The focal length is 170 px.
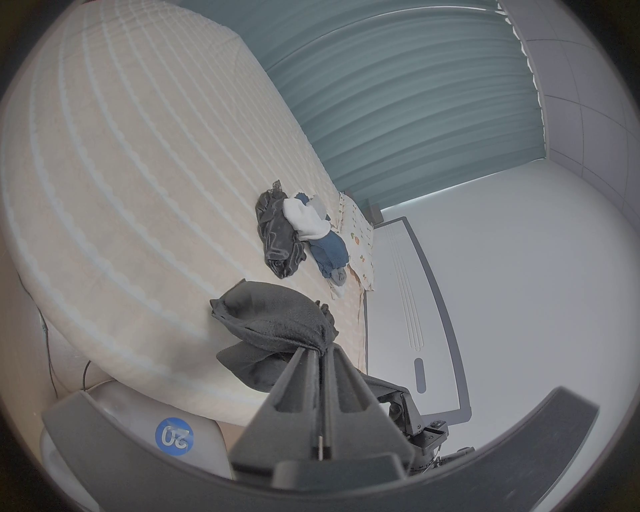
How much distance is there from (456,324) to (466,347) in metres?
0.12

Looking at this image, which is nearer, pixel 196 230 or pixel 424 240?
pixel 196 230

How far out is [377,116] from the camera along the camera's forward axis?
1.17 meters

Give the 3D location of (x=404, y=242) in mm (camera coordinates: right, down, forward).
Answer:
(637, -101, 1207)

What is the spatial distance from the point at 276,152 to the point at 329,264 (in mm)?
501

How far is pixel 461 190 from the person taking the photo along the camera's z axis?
1.31 metres

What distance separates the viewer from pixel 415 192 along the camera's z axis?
1574 millimetres

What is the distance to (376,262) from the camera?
1210 mm

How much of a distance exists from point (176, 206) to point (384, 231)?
1439 mm

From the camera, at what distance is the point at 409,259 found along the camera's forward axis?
1.07m

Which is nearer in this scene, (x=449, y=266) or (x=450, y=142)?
(x=449, y=266)

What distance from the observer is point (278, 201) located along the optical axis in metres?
0.45

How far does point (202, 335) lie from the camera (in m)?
0.23

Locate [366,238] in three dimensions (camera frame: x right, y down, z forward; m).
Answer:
(0.344, -0.124, 1.245)

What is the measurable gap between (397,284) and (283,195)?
33.20 inches

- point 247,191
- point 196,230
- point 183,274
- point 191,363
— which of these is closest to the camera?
point 191,363

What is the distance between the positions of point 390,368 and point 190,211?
0.91 meters

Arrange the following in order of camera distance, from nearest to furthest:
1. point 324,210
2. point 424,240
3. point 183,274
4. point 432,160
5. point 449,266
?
point 183,274, point 324,210, point 449,266, point 424,240, point 432,160

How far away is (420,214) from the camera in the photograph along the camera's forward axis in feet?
4.51

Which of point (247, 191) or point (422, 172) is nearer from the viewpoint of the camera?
point (247, 191)

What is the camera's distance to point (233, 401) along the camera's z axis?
22.2cm

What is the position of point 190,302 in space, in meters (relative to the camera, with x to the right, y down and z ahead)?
(-0.204, 0.075, 0.231)

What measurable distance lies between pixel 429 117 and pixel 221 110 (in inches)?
63.12
